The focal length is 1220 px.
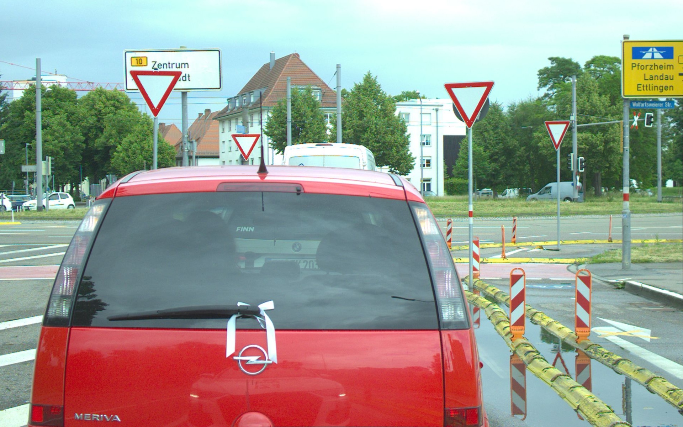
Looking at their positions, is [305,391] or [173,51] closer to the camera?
[305,391]

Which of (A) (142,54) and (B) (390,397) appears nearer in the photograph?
(B) (390,397)

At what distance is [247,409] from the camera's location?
12.7 feet

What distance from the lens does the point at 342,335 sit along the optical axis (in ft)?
13.0

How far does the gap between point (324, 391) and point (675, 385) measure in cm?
625

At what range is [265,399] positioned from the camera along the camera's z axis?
3890mm

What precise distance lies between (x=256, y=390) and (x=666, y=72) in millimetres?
20642

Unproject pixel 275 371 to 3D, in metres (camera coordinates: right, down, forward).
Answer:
(-0.20, 0.51, 3.87)

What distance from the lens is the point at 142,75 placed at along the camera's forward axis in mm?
22999

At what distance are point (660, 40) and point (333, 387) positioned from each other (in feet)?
68.2

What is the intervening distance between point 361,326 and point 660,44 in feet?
67.1

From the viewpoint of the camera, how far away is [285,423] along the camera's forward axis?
3897 mm

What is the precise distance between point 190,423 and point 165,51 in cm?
1970

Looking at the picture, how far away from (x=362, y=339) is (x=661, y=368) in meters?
7.51

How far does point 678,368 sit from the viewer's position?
10894mm

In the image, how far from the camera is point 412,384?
3.96 m

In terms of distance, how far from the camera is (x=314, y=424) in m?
3.92

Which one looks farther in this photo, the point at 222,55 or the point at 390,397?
the point at 222,55

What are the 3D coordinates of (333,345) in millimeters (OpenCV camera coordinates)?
(-17, 440, 3964)

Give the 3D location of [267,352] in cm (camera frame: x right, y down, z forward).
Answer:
(-23, 45, 389)

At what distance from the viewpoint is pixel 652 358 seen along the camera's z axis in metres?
11.4
